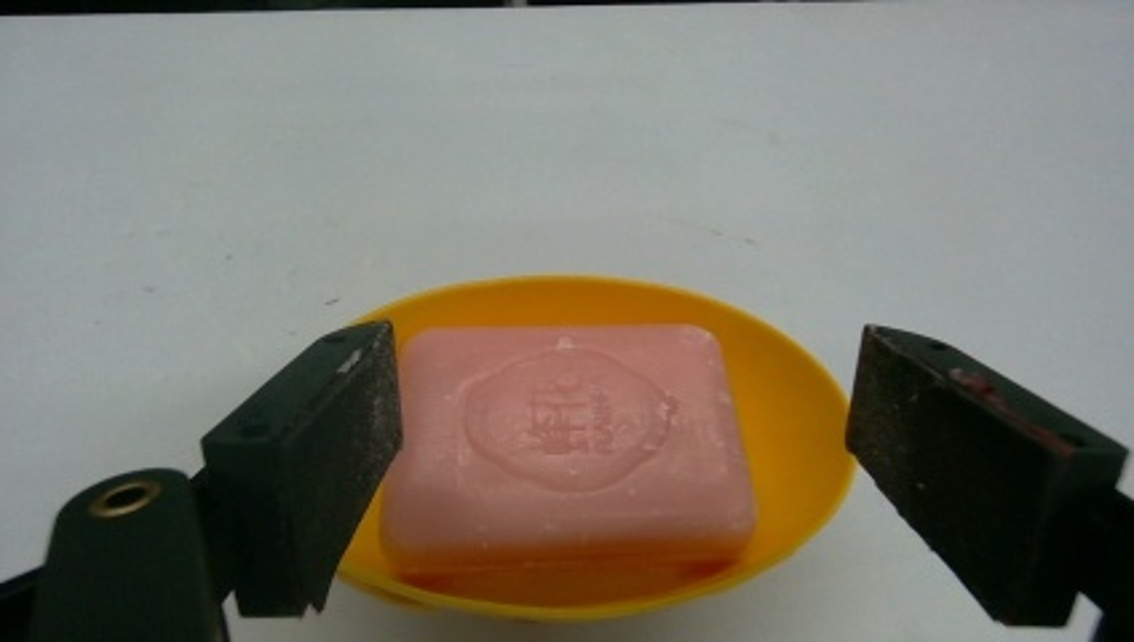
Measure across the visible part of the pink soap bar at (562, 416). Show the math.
Physical span ≈ 5.2 cm
Edge pixels: (559, 328), (568, 565)
Span in the image = √((568 - 559)² + (565 - 328)²) = 237 px
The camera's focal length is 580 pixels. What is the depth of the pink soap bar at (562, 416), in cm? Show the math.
Depth = focal length · physical span / span in the image = 580 · 5.2 / 237 = 12.7 cm
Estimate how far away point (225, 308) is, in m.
0.197
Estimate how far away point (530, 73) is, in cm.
28.6
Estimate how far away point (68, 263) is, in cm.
20.2
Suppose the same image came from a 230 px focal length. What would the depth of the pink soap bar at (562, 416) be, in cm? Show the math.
Depth = focal length · physical span / span in the image = 230 · 5.2 / 237 = 5.0 cm
